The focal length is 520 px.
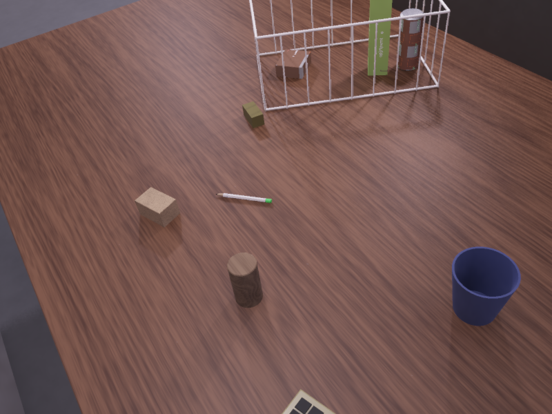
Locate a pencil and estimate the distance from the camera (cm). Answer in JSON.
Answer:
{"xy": [245, 197], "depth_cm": 97.2}

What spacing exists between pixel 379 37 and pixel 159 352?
829mm

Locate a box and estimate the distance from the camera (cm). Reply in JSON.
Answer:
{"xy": [157, 206], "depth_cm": 93.3}

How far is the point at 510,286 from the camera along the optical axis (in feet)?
2.354

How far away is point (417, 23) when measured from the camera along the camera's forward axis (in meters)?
1.147

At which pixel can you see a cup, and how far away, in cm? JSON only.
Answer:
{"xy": [484, 280], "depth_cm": 76.6}

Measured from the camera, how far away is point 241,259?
76.8 centimetres

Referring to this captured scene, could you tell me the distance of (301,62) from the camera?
125.1 cm

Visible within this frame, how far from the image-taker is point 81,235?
3.125 feet

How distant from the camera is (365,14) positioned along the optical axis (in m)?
1.462

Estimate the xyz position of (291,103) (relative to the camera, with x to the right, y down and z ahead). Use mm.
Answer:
(36, -239, 1189)

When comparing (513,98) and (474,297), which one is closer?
(474,297)

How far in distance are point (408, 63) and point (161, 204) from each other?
0.680m

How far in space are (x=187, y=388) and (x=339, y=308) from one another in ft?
0.828

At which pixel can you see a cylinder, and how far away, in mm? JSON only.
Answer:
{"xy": [245, 279], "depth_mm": 754}

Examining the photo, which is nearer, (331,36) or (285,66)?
(285,66)

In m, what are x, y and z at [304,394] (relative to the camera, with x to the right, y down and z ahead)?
(0.038, 0.249, 0.685)

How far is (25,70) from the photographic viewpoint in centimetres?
142.3

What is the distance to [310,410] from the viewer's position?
26.25 inches

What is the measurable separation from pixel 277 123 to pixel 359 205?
30.7 centimetres

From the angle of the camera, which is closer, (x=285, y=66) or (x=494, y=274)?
(x=494, y=274)
